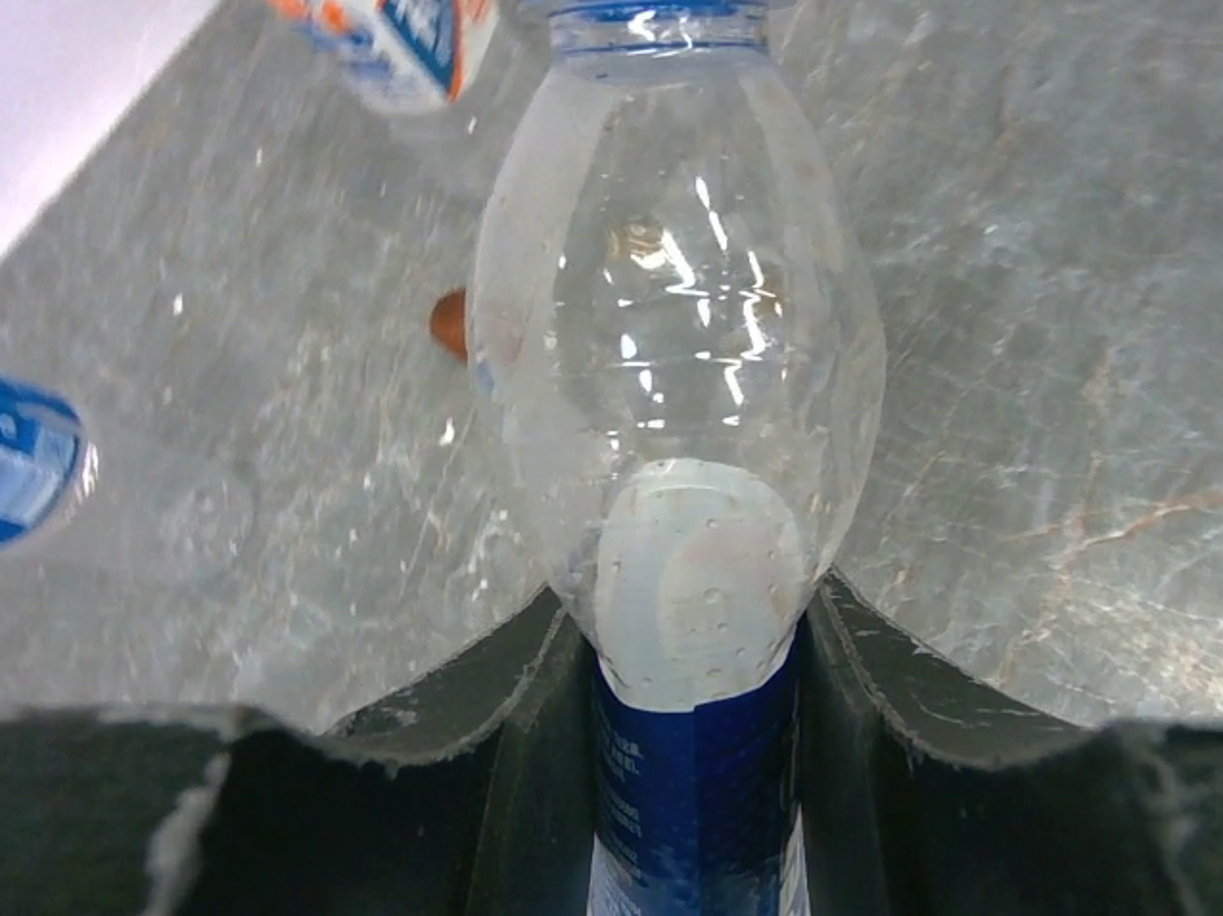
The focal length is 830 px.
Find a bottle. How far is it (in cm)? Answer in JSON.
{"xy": [14, 483], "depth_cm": 29.3}
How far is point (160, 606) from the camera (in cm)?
40.3
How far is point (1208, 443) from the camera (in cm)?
30.3
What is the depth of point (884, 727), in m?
0.072
